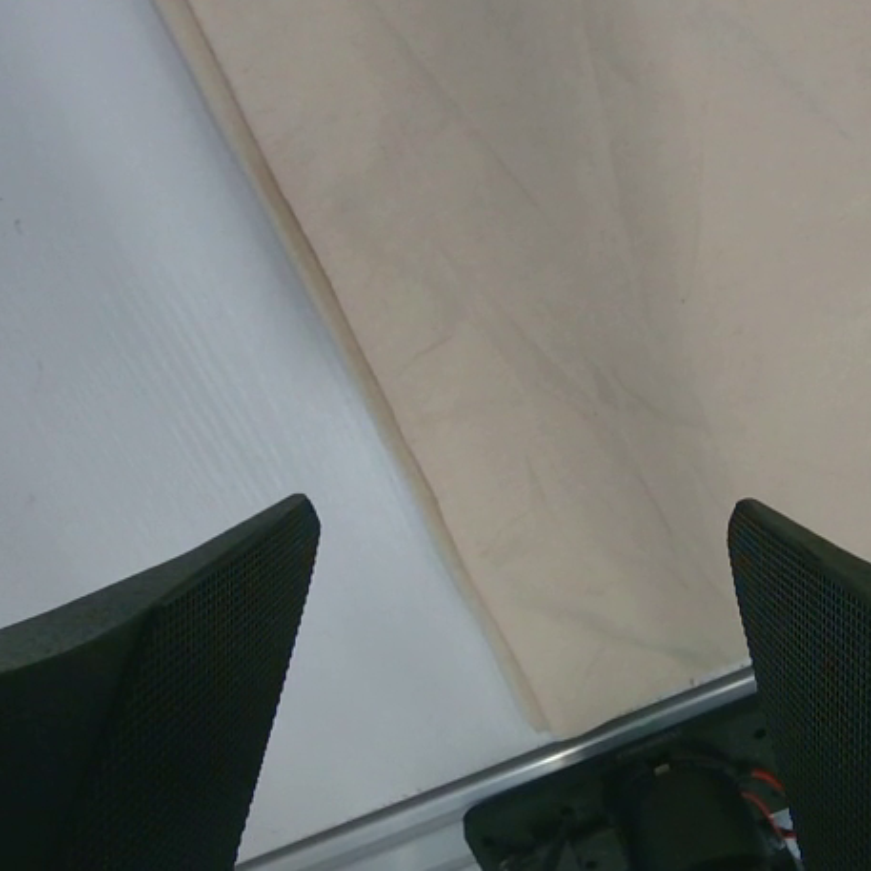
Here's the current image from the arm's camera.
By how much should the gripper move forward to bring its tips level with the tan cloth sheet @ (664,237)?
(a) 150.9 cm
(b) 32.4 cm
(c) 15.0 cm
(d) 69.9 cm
c
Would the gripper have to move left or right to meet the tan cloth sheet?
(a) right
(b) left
a
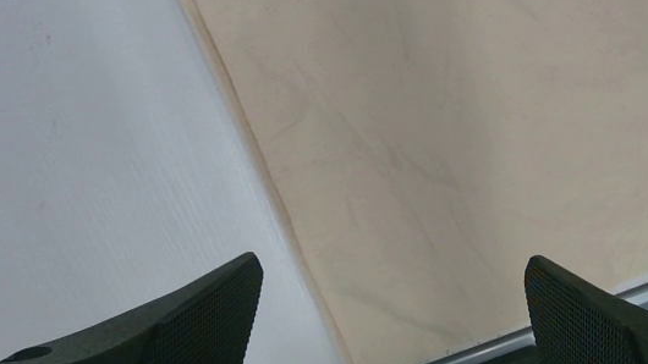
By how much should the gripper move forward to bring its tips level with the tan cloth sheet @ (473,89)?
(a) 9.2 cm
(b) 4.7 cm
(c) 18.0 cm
c
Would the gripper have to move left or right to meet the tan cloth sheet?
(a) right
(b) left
a
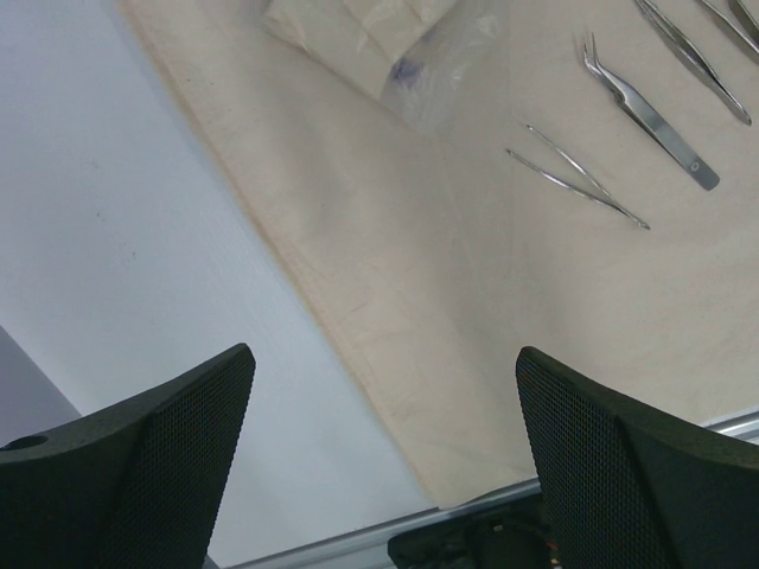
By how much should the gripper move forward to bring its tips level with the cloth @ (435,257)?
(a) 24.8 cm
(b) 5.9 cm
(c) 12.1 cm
c
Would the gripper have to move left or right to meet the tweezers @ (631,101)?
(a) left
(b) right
b
